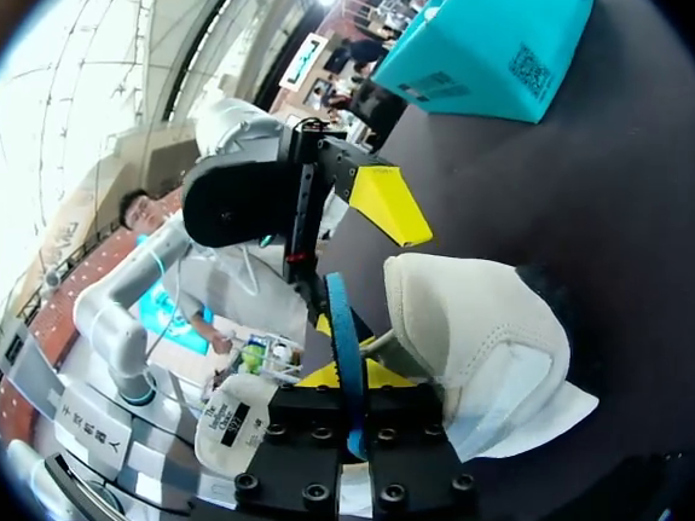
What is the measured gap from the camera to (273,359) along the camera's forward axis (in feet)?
6.369

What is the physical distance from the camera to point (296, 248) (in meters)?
0.204

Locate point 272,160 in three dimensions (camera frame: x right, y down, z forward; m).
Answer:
(-0.052, -0.070, 0.163)

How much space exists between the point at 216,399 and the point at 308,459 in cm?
11.9

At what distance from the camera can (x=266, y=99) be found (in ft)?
18.414

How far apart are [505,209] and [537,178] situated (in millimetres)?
42

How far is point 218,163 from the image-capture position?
145 mm

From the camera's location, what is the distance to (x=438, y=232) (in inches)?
11.21

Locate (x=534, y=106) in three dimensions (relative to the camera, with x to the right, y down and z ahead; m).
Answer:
(0.174, -0.147, 0.157)

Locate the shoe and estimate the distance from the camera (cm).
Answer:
[473, 346], 6.6 cm

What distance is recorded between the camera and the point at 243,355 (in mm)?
1907

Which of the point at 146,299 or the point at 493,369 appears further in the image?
the point at 146,299

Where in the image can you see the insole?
[342,322]

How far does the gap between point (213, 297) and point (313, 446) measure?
1.056 meters

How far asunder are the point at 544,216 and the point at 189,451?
84.5 cm

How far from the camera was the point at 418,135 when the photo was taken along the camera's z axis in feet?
1.543

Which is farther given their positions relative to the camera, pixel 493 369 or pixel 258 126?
pixel 258 126

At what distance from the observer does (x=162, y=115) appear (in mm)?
3750

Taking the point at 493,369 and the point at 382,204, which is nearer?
the point at 493,369
